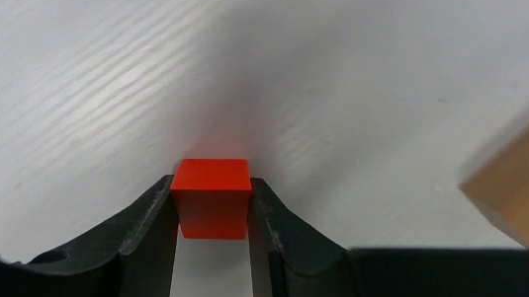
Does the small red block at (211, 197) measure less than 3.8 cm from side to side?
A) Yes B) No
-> A) Yes
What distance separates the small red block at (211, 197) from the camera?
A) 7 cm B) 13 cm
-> B) 13 cm
